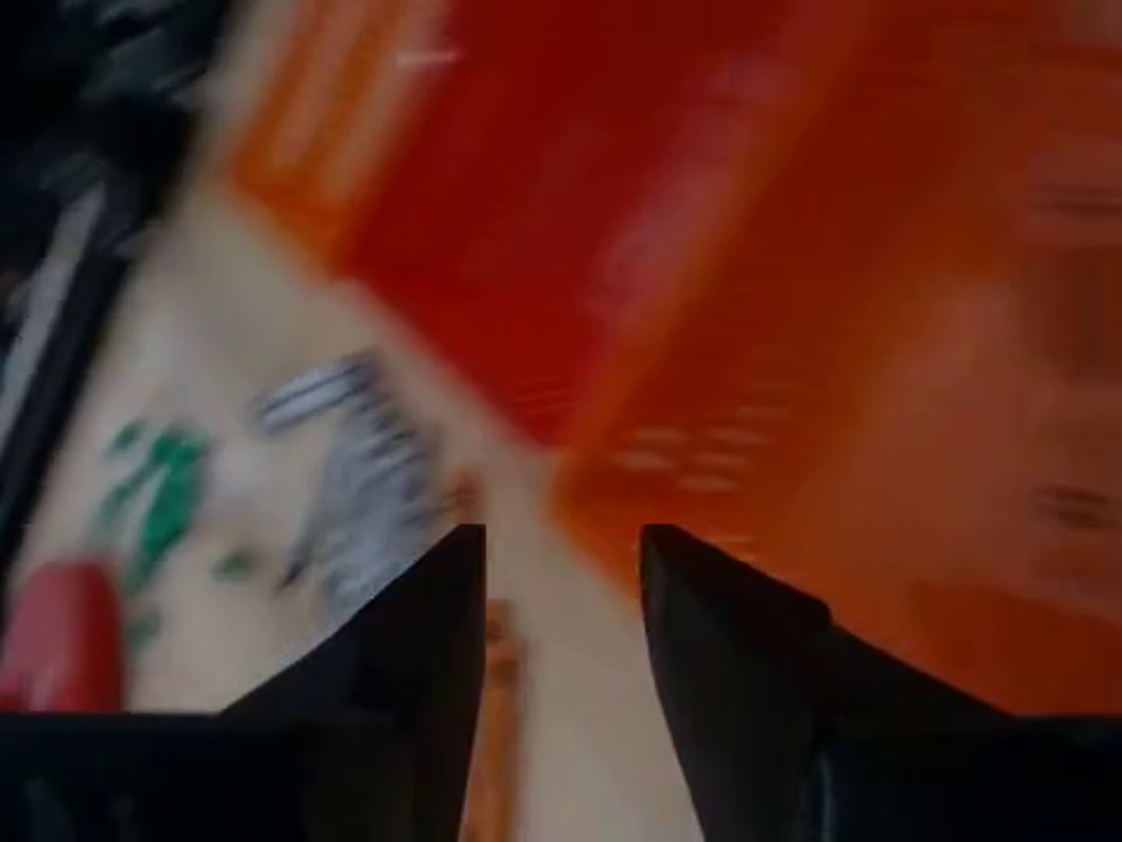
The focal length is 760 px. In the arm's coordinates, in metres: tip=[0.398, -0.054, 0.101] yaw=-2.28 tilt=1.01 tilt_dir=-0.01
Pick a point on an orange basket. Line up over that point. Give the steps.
Orange basket: at (368, 54)
Where the gripper would land: (845, 610)
Offset right in the picture: about -0.140 m
Offset up in the picture: about 0.231 m
Picture right, in the arm's axes = (cos(yaw), sin(yaw)) = (cos(-2.28), sin(-2.28)) = (-0.651, -0.759)
Picture up, in the arm's axes = (-sin(yaw), cos(yaw)) = (0.759, -0.651)
Move = offset right * picture right + offset up * picture up = -0.140 * (-0.651, -0.759) + 0.231 * (0.759, -0.651) = (0.266, -0.044) m
Target = tip + move = (0.398, -0.054) + (0.266, -0.044) = (0.664, -0.098) m
Distance to move = sqrt(0.266^2 + (-0.044)^2) = 0.270 m
Already lined up (within 0.02 m)? 0.270 >= 0.02, so no
